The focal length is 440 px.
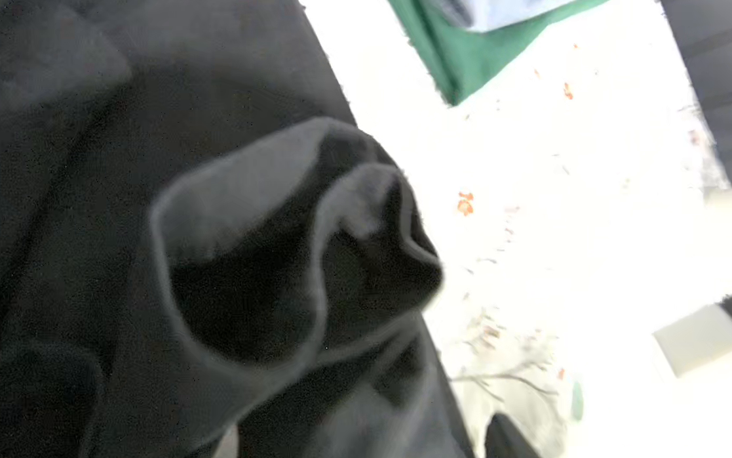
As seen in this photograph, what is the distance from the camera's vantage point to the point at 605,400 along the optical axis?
267 millimetres

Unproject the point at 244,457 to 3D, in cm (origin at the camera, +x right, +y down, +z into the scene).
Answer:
(-3.0, 5.3, 11.5)

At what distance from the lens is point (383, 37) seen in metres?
0.197

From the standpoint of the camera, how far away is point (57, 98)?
0.327 ft

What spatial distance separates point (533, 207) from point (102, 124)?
0.212m

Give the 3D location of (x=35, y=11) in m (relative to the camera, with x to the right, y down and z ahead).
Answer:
(-0.081, -0.050, 0.102)

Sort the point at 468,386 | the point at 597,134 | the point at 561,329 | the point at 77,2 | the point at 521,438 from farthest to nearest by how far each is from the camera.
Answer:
the point at 597,134 > the point at 561,329 > the point at 468,386 > the point at 77,2 > the point at 521,438

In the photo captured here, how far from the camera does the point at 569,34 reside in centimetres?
29.6

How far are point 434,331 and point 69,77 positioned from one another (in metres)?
0.157

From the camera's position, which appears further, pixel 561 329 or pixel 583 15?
pixel 583 15

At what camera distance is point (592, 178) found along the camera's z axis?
289mm

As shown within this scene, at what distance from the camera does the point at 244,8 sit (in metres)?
0.144

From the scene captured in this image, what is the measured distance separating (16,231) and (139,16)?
0.066 metres

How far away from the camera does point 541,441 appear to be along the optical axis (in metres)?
0.229

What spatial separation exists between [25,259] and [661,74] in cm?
45.3

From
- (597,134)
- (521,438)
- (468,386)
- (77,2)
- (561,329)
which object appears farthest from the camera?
(597,134)

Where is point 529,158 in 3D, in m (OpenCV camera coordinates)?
(0.094, -0.038, 0.252)

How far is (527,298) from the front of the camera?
0.236 m

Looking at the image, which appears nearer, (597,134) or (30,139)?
(30,139)

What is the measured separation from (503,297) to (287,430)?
13.9 centimetres

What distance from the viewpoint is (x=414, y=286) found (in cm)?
14.3

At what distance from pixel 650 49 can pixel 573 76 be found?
0.140 m

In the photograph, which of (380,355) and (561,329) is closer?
(380,355)
